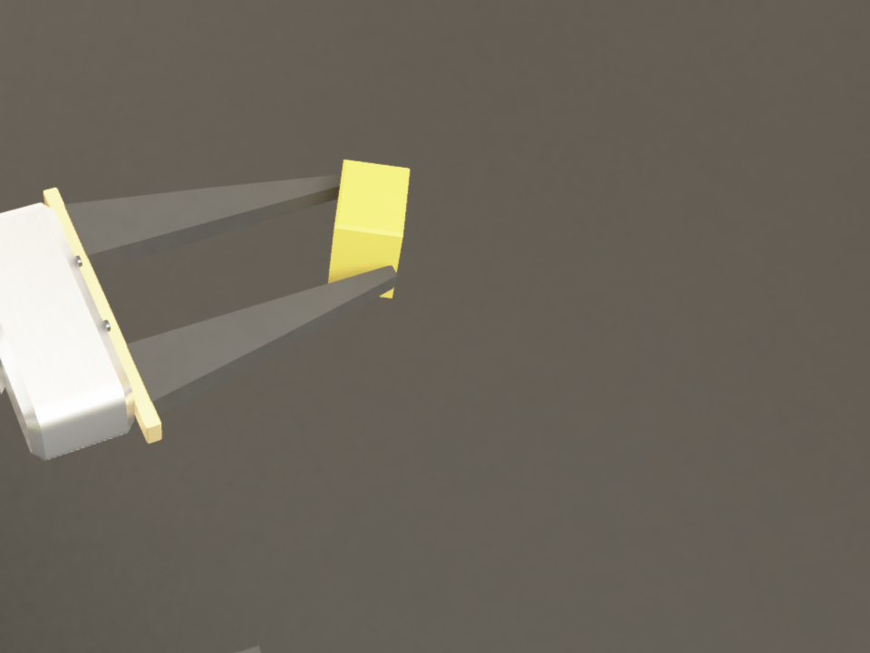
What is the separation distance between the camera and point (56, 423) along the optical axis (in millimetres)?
555

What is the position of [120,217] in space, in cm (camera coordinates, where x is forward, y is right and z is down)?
(62.2, -13.2, -4.6)

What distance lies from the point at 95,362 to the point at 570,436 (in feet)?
4.81

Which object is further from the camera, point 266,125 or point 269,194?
point 266,125

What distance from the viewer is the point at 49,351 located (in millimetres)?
567

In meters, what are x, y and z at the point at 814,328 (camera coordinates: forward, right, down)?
(2.148, 0.548, 0.003)

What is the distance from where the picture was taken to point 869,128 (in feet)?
8.10

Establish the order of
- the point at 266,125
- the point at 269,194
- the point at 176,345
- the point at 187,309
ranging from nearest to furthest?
the point at 176,345, the point at 269,194, the point at 187,309, the point at 266,125

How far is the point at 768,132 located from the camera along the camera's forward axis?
245.0 centimetres

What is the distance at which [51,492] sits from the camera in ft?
6.23

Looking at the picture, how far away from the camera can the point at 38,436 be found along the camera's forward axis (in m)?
0.56

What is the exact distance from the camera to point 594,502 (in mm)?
1920

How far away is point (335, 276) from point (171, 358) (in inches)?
3.50

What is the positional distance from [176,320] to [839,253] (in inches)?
39.29

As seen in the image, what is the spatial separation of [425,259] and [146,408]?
1.65 m

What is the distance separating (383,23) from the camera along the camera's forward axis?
261.8cm

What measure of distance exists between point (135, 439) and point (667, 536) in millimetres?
704

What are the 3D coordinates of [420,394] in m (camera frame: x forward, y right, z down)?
(2.034, -0.019, 0.094)

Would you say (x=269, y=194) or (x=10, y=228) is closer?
(x=10, y=228)

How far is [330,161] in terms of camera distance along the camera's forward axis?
2.36 metres

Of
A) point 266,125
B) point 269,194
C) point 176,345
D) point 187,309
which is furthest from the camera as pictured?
point 266,125

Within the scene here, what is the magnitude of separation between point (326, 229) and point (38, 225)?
5.426 ft
